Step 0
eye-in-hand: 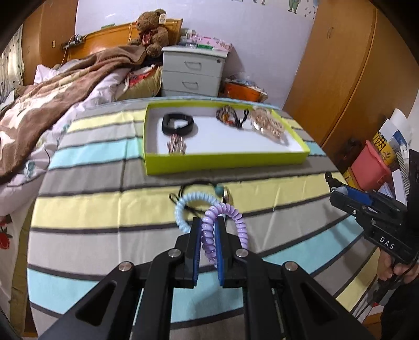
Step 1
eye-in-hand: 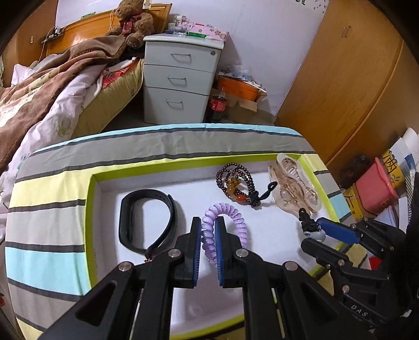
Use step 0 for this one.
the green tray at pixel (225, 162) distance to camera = 0.215 m
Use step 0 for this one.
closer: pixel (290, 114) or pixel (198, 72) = pixel (198, 72)
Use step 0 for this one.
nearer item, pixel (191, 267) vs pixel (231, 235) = pixel (191, 267)
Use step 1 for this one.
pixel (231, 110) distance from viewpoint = 1.052 m
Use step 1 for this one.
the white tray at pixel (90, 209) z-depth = 0.114 m
